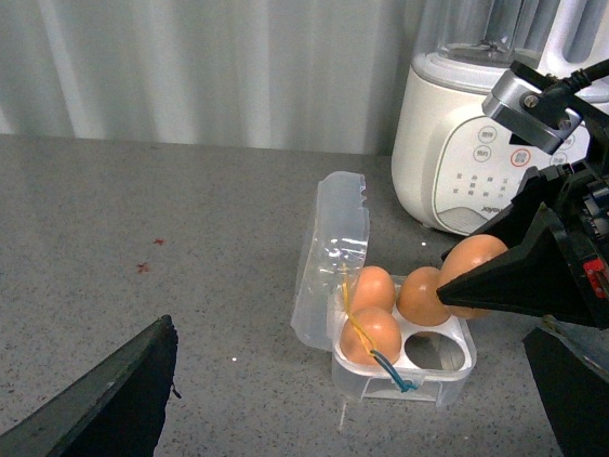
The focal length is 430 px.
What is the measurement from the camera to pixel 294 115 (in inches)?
27.33

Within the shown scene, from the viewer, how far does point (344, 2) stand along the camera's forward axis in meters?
0.611

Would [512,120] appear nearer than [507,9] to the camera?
Yes

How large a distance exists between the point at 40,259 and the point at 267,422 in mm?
302

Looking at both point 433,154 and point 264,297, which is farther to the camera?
point 433,154

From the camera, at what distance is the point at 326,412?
0.957 ft

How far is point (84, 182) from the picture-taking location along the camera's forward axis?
597 millimetres

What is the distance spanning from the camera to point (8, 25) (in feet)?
2.112

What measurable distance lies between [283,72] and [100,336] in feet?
1.549

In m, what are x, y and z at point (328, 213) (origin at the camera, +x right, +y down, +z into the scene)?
(0.013, -0.008, 0.236)

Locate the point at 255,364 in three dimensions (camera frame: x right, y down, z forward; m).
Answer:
(-0.037, 0.103, 0.325)

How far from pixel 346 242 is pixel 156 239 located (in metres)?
0.313

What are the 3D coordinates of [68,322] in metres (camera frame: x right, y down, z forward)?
(-0.196, 0.078, 0.358)

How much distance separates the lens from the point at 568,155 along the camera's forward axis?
1.337 ft

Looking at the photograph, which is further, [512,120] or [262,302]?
[262,302]

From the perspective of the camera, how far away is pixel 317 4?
2.017 ft

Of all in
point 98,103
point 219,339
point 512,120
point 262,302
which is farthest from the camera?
point 98,103

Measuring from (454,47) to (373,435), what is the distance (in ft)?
1.373

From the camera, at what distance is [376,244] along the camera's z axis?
481 mm

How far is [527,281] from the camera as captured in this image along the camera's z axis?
220 millimetres

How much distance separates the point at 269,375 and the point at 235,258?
157 mm

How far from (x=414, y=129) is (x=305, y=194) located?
7.10 inches

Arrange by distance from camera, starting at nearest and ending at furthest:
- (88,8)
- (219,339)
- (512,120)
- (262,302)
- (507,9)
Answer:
(512,120)
(219,339)
(262,302)
(507,9)
(88,8)
